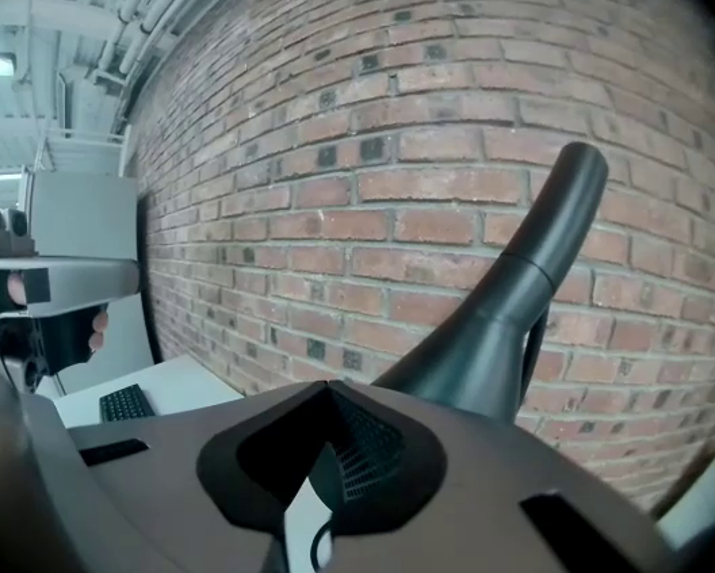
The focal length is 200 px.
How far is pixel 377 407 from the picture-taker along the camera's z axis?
80mm

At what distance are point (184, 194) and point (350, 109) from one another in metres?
0.581

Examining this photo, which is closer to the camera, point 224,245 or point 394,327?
point 394,327

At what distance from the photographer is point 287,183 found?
34.3 centimetres

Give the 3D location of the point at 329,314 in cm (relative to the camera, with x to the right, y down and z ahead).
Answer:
(-4.8, 5.0, 35.6)

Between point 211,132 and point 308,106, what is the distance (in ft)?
1.130

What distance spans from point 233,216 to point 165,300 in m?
0.598

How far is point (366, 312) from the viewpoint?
329mm

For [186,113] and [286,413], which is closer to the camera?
[286,413]

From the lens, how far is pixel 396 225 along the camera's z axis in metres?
0.289

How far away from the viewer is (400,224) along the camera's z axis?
0.286m

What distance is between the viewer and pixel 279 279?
15.17 inches

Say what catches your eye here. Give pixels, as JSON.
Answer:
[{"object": "lamp", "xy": [511, 294]}]

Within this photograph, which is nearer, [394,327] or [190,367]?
[394,327]

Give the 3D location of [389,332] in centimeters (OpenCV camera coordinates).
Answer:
(5.1, 7.3, 32.0)

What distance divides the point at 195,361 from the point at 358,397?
803 mm

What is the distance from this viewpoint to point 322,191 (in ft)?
1.050

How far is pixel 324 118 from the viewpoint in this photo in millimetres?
293
